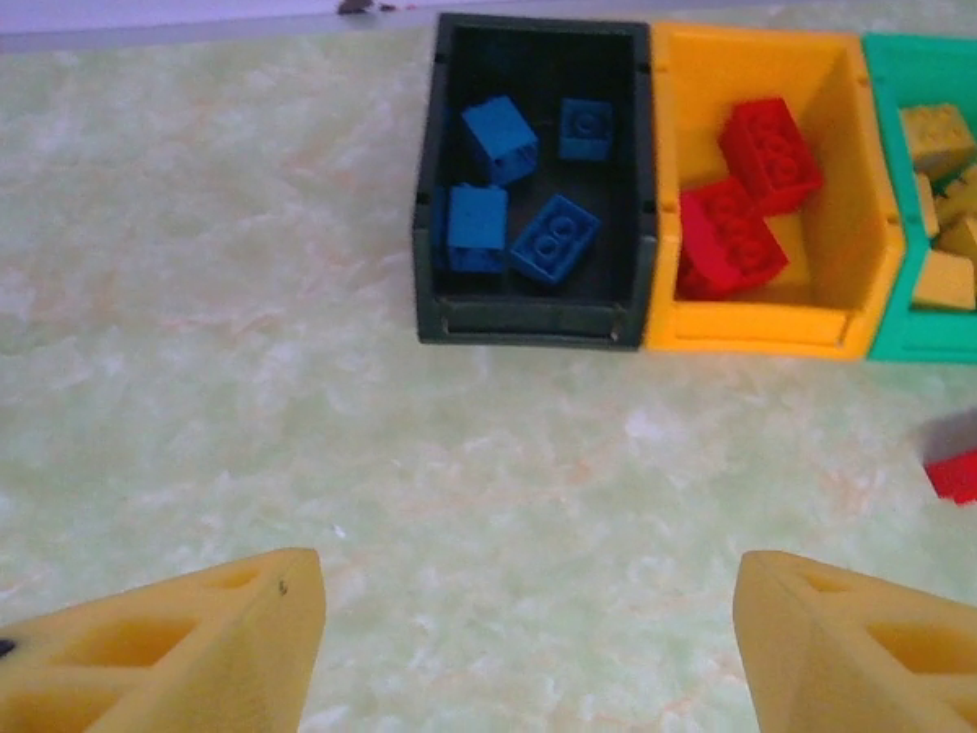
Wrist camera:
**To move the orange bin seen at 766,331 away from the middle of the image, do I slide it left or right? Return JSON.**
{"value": "right"}

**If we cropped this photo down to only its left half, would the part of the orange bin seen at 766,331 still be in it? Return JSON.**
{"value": "no"}

